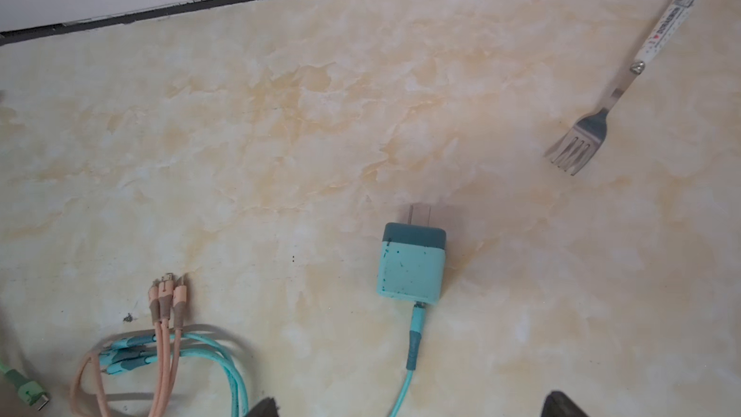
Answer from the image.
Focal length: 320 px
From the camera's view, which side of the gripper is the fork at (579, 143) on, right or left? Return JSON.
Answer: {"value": "right"}
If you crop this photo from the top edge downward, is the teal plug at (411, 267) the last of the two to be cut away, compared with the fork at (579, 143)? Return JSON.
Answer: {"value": "yes"}
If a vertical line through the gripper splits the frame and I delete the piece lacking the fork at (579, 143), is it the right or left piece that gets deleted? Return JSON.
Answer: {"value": "left"}
